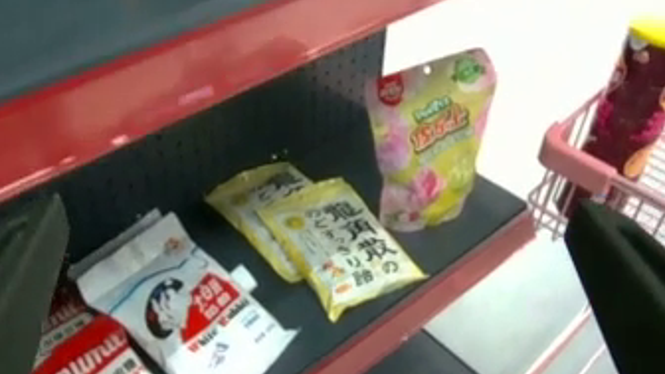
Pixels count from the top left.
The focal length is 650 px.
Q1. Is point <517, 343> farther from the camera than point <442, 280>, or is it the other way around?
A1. Point <517, 343>.

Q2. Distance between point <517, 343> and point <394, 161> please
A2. 650mm.

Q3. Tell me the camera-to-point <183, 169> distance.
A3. 759mm.

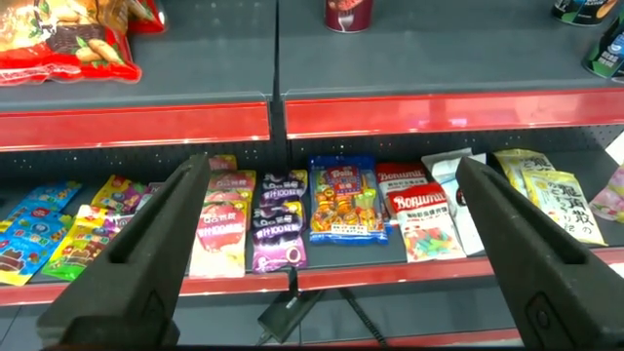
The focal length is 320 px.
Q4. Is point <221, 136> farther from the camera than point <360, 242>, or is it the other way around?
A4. Point <360, 242>.

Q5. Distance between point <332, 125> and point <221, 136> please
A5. 114mm.

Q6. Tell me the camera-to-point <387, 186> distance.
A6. 705mm.

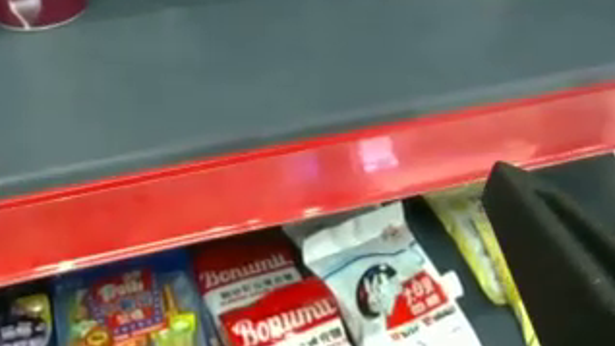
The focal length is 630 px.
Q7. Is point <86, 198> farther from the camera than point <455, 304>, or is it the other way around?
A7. Point <455, 304>.

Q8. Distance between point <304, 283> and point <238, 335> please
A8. 93mm.

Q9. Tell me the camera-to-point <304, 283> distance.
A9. 662mm.

